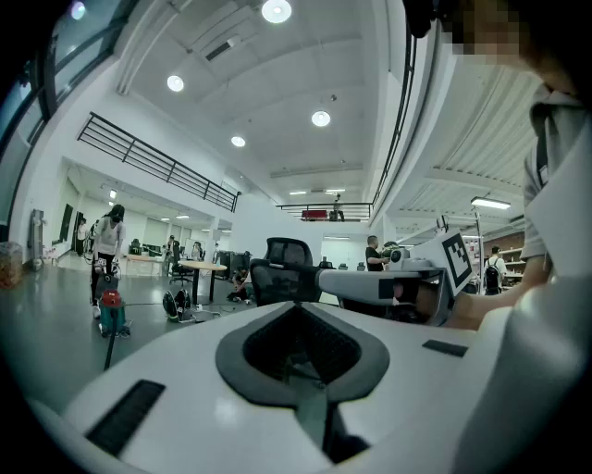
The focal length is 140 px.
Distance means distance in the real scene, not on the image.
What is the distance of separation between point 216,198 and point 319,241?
4.51 meters

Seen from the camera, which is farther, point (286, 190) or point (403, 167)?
point (286, 190)

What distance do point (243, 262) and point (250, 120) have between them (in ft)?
17.57

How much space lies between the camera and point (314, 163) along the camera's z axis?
6796mm

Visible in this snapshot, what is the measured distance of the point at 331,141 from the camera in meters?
5.23

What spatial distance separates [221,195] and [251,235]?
225.4cm

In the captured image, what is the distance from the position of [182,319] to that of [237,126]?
6.49 m

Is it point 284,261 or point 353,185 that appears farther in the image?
point 353,185

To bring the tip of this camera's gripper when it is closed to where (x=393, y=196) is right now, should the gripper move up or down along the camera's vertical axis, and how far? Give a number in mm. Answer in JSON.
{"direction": "up", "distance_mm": 800}

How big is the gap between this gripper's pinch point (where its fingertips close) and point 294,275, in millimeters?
678

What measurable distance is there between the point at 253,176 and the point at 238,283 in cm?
604.6

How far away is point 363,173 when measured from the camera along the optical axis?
23.000 ft

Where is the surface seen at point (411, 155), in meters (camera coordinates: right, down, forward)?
(1.613, -1.119, 1.478)

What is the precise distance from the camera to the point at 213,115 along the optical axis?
13.018 ft

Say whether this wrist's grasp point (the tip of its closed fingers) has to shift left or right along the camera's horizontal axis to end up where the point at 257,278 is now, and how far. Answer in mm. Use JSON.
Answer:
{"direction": "left", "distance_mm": 266}

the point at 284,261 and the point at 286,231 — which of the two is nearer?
the point at 284,261

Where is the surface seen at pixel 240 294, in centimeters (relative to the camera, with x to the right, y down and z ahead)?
(-133.3, 143.2, 304.5)

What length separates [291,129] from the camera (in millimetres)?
4817

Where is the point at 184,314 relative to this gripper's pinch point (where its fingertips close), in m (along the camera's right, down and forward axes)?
(-1.577, 1.068, 1.390)

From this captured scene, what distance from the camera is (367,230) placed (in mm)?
5436

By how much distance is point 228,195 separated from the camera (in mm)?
5973

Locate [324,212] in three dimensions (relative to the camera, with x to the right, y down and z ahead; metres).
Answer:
(1.308, -1.040, 6.419)

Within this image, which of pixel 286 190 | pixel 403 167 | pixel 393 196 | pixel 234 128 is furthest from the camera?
pixel 286 190

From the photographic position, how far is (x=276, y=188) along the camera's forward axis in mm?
9358

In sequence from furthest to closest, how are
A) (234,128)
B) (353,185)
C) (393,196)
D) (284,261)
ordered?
(353,185) → (234,128) → (393,196) → (284,261)

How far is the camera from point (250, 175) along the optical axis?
6949mm

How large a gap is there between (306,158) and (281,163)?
1385mm
